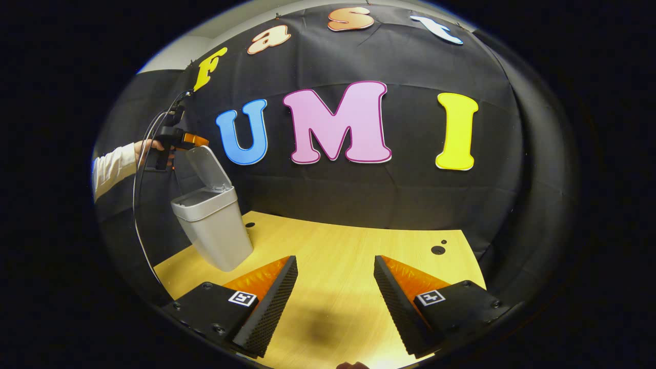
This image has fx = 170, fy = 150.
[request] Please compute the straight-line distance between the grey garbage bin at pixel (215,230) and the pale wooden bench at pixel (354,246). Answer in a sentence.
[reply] The 3D distance between the grey garbage bin at pixel (215,230) and the pale wooden bench at pixel (354,246) comes to 496 mm.
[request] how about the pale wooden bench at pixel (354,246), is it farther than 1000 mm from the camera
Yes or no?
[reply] no
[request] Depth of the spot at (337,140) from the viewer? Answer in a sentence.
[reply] Along the camera's viewing axis, the spot at (337,140) is 533 mm out.
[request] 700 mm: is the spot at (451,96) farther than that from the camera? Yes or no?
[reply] no
